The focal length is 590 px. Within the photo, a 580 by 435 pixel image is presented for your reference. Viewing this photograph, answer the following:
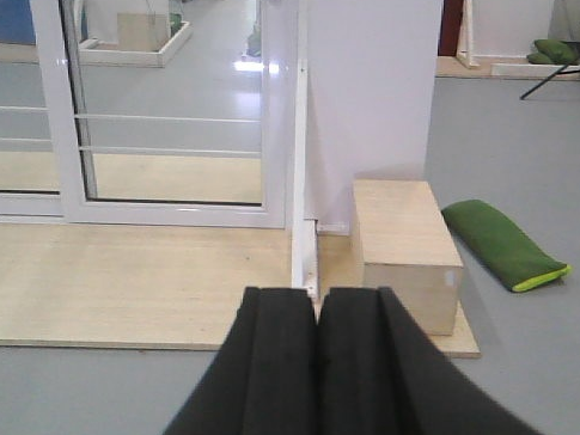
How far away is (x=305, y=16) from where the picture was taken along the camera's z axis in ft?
4.67

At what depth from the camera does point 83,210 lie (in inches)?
70.84

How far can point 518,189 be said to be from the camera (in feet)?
7.71

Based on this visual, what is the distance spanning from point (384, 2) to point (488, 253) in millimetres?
841

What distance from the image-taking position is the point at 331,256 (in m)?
1.85

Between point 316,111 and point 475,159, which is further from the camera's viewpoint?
point 475,159

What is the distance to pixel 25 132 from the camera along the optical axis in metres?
1.62

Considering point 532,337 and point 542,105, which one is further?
point 542,105

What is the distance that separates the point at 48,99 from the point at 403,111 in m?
0.97

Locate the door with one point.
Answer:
[169, 62]

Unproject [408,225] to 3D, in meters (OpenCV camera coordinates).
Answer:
(0.323, 0.021, 1.610)

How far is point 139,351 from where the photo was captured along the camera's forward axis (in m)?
1.49

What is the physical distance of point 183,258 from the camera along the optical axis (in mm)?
1796

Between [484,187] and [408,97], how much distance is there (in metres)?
0.84

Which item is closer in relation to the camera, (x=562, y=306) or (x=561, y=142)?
(x=562, y=306)

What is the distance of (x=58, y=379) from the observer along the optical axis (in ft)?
4.66

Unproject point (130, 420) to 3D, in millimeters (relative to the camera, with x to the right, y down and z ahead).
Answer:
(-332, 424, 1312)

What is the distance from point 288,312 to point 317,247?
1.75m
